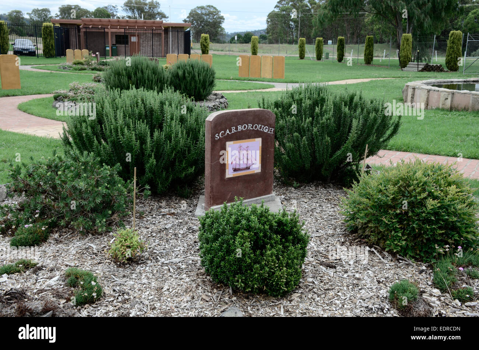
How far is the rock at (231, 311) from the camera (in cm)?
306.6
